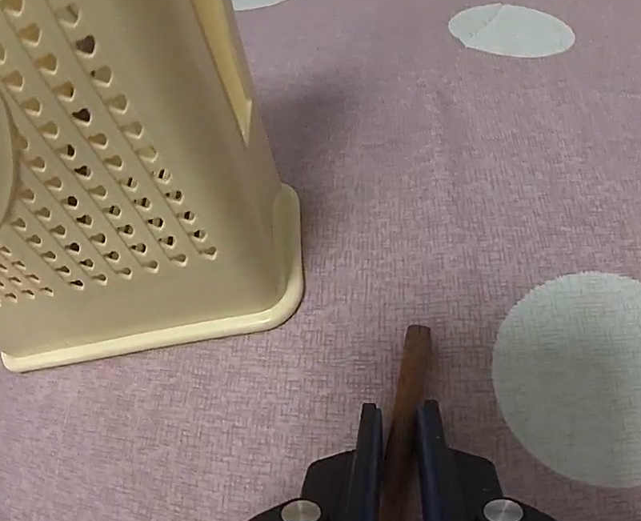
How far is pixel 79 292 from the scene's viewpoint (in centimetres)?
13.5

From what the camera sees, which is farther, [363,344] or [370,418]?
[363,344]

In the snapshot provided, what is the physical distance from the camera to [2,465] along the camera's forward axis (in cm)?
14.6

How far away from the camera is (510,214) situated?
160 millimetres

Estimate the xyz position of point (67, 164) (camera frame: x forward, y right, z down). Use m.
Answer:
(0.098, -0.057, -0.022)

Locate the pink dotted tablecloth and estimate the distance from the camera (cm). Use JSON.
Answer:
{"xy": [558, 162], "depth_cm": 17.0}

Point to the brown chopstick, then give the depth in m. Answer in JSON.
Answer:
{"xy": [410, 374], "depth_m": 0.133}

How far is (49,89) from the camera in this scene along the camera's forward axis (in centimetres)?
8.1

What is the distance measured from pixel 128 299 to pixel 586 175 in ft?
0.538

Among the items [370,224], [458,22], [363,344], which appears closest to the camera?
[363,344]

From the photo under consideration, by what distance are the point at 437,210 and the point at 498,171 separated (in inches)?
1.19

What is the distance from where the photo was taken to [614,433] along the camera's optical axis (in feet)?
0.355

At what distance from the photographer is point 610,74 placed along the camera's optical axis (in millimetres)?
199

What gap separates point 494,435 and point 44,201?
12.8 cm

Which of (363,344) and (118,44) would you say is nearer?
(118,44)

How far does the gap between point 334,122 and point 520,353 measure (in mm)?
129

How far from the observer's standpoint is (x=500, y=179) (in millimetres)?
170

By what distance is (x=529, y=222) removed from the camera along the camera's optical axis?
15.6cm

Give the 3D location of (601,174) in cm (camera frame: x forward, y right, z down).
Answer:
(16.2, 10.4, -3.4)
